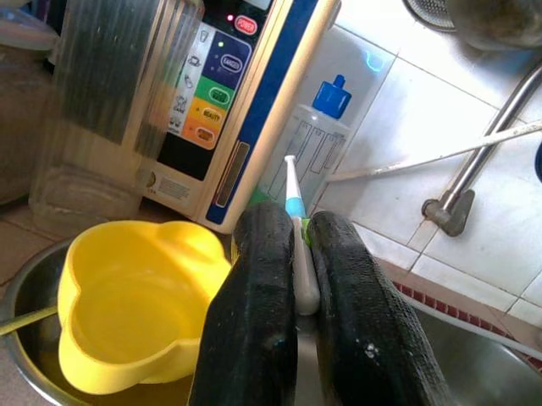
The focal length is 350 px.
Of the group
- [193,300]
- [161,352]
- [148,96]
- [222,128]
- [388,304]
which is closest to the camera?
[388,304]

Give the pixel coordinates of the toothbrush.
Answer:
(296, 254)

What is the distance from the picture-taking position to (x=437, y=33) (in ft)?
1.467

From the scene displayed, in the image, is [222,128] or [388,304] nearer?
[388,304]

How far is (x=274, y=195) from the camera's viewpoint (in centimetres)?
32.8

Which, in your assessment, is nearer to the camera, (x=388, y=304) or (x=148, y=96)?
(x=388, y=304)

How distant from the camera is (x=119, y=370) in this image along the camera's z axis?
0.467ft

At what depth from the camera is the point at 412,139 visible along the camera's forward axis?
1.601ft

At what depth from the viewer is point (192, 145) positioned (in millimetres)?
322

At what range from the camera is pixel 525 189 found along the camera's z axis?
0.511m

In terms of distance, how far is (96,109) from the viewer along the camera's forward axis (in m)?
0.260

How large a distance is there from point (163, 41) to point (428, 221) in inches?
17.80

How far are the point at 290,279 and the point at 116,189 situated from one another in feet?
0.885

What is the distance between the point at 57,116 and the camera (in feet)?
0.828

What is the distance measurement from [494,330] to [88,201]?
21.97 inches

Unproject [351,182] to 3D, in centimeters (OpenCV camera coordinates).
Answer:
(11.8, -3.6, 51.1)

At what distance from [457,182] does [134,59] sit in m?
0.440

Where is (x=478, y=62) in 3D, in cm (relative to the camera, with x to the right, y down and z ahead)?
(27.8, -19.6, 45.6)
